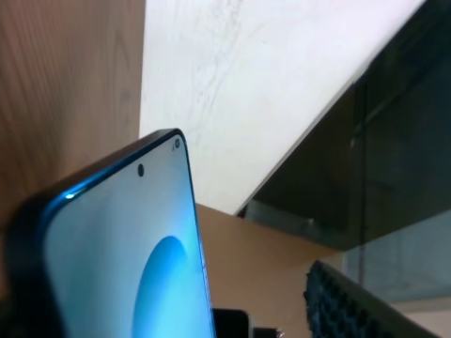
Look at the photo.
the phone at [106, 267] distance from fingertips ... 4 centimeters.
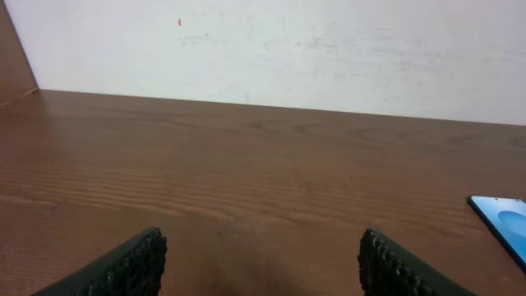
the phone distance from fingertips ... 40 centimeters.
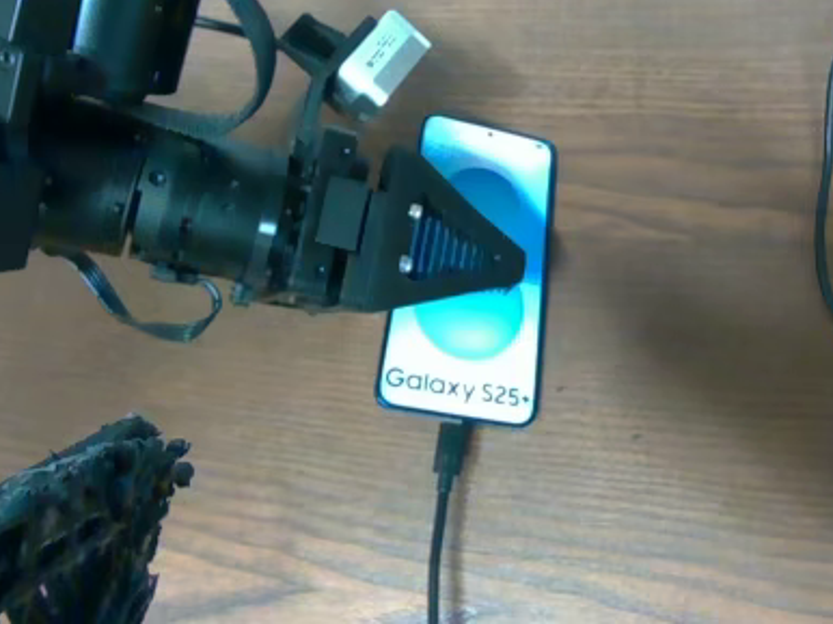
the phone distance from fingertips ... 25 centimeters.
